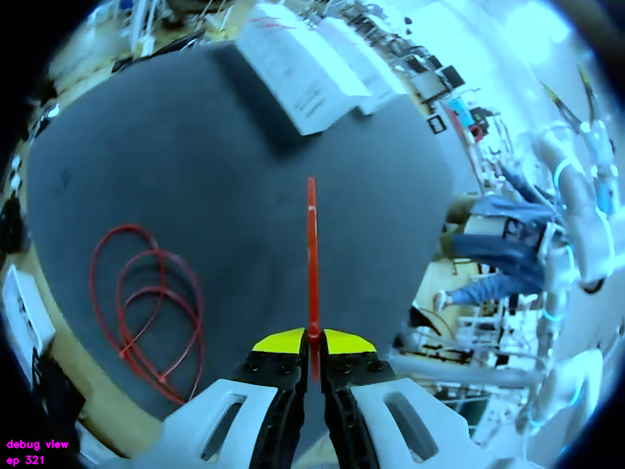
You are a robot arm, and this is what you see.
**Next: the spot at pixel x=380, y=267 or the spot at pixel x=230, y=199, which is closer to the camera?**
spot at pixel x=230, y=199

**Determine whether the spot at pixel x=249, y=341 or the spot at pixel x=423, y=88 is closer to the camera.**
spot at pixel x=249, y=341

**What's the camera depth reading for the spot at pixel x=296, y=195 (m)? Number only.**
0.278

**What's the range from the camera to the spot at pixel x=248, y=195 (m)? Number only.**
0.238

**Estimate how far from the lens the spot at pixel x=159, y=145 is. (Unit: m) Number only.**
0.174

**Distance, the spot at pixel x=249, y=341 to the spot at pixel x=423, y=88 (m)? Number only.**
5.323

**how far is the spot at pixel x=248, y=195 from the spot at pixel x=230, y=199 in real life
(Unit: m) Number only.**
0.023

